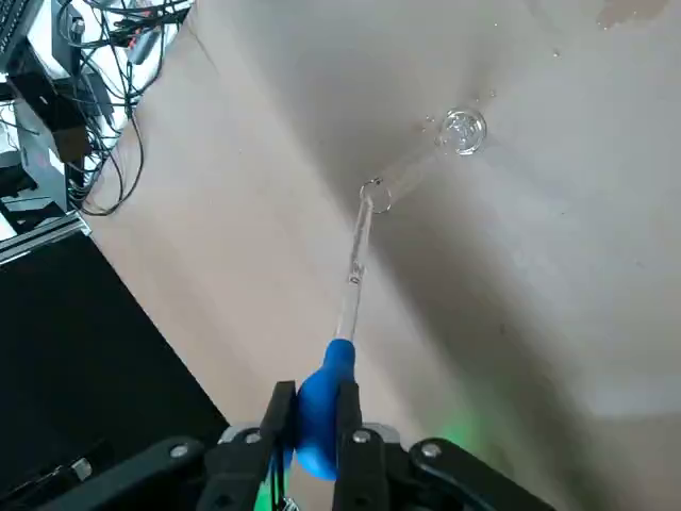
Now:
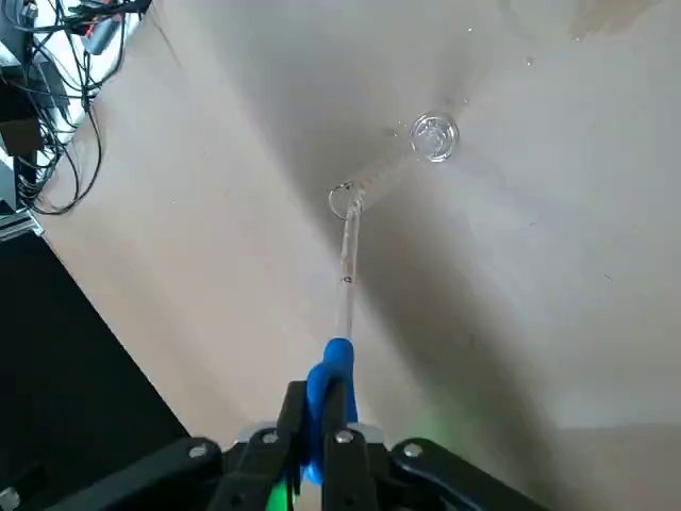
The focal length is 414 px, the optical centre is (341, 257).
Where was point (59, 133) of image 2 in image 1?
[104, 139]
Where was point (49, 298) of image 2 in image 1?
[97, 294]
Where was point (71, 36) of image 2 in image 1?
[115, 48]
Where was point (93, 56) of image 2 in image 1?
[135, 66]
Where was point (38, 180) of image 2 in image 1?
[86, 183]
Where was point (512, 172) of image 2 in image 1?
[540, 163]
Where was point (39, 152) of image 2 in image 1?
[87, 157]
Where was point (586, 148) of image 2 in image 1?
[616, 137]
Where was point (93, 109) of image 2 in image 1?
[135, 115]
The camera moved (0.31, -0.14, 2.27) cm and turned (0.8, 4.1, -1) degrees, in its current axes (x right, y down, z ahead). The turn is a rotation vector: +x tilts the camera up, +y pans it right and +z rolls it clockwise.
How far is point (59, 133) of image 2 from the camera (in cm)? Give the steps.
Match in image 1: (104, 139)
Lens distortion: small
Corrected for the turn = (104, 139) rotated by (-0.8, -4.1, 1) degrees = (66, 136)
Parallax in x = 66 − 59 = 7 px, too small to triangulate
Depth by eye ≈ 87.9 cm
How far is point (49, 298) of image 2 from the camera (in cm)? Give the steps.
Match in image 1: (97, 294)
Lens distortion: small
Corrected for the turn = (97, 294) rotated by (-0.8, -4.1, 1) degrees = (54, 297)
Parallax in x = 54 − 49 = 5 px, too small to triangulate
Depth by eye ≈ 113.8 cm
